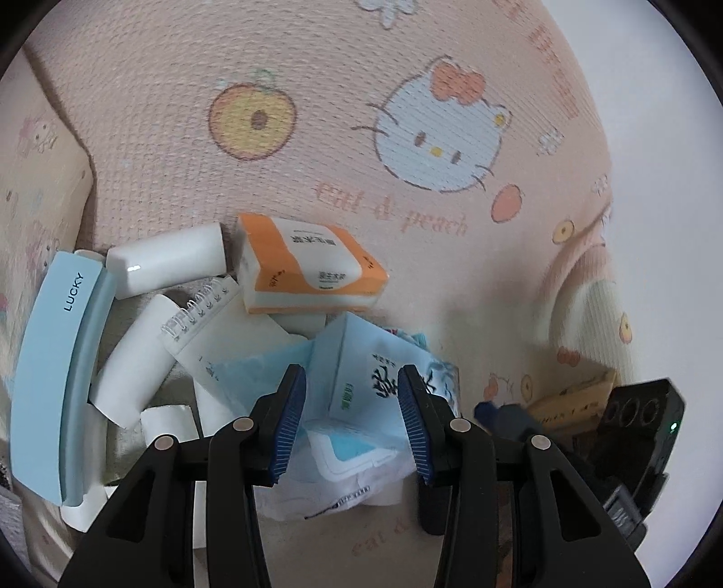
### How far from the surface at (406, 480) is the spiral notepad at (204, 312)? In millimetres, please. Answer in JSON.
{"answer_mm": 248}

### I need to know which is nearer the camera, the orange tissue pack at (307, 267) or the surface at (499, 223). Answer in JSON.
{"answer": "orange tissue pack at (307, 267)"}

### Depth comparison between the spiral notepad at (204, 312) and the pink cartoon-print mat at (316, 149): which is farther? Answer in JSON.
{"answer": "pink cartoon-print mat"}

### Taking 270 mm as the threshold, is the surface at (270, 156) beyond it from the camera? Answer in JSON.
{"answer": false}

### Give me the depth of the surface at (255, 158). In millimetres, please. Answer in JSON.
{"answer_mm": 185}

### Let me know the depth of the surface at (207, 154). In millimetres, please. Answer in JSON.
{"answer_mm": 164}

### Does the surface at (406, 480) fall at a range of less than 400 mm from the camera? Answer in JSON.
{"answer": true}

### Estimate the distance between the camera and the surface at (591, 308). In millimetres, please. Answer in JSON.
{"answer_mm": 391}

